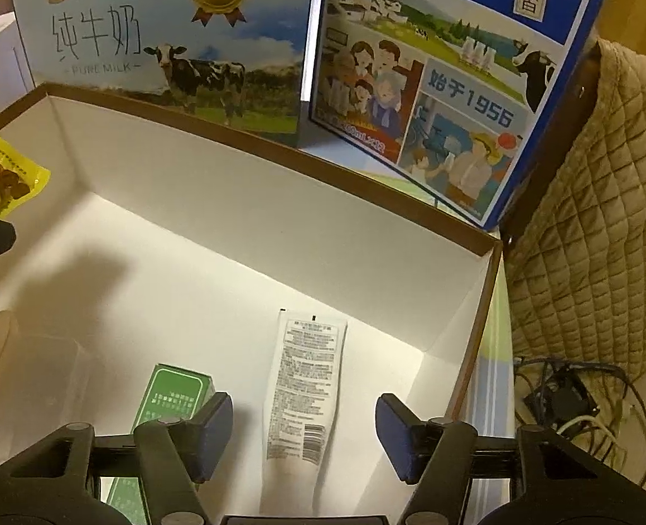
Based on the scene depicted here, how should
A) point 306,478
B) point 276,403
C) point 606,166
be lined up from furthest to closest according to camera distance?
point 606,166, point 276,403, point 306,478

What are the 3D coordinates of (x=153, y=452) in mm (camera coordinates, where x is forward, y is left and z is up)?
(75, 35, -39)

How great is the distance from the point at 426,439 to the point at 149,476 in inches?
2.52

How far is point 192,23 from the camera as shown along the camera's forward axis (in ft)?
0.96

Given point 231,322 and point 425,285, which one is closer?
point 425,285

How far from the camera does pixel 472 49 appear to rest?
273 millimetres

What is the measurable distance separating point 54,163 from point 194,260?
0.529ft

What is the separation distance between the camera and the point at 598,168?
381 mm

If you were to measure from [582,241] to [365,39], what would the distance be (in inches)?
13.14

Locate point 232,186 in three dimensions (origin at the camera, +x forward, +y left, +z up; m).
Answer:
(0.250, 0.055, 0.048)

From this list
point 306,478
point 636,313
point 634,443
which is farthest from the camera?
point 634,443

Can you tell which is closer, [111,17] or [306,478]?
[306,478]

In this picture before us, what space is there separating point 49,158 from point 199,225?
0.511 ft

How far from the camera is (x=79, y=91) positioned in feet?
0.82

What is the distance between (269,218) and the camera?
0.26 metres

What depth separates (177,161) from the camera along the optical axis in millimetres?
257

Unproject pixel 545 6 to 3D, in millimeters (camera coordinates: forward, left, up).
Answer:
(214, -151, 177)

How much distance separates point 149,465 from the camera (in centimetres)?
7.0

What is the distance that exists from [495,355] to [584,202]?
25.1 centimetres

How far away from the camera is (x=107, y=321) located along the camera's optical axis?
0.876ft

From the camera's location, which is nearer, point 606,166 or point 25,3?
point 25,3

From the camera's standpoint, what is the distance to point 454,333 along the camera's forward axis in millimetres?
202

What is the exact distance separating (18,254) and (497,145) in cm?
40.9
